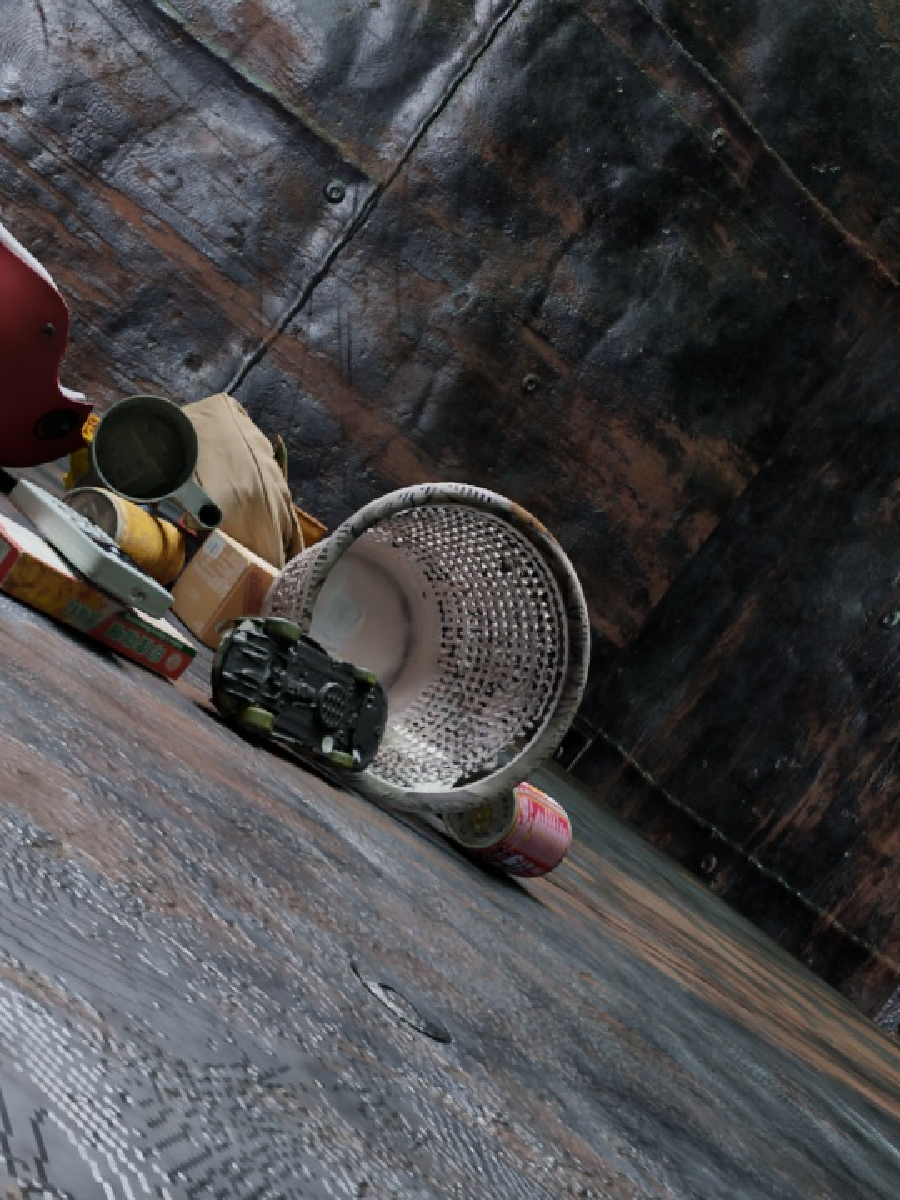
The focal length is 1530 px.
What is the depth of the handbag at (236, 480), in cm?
137.9
